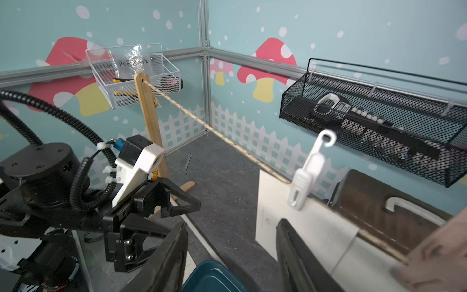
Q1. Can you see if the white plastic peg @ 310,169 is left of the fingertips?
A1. No.

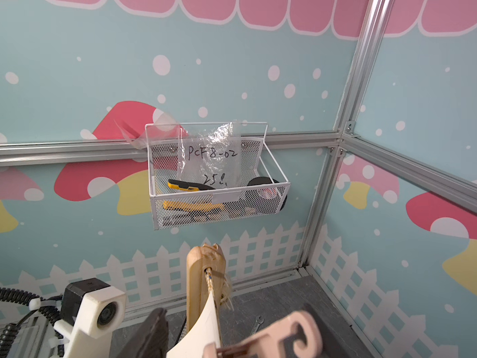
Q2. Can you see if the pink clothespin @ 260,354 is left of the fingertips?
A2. No.

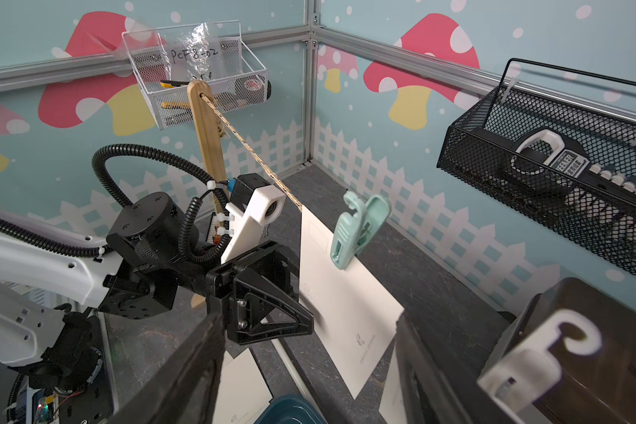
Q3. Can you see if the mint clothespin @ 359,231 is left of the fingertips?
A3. No.

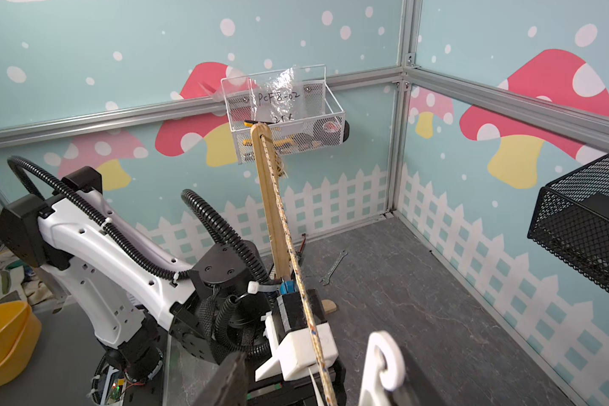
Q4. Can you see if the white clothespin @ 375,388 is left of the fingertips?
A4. No.

